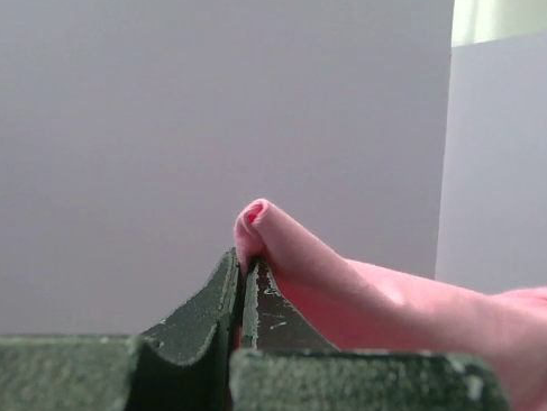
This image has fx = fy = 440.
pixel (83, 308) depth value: 0.722 meters
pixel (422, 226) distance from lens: 1.083 meters
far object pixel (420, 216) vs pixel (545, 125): pixel (420, 216)
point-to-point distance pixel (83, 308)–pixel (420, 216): 0.776 meters
